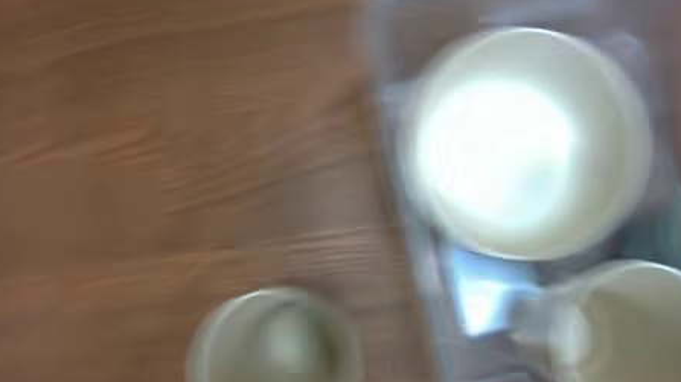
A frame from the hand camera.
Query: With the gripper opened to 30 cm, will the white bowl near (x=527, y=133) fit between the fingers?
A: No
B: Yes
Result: B
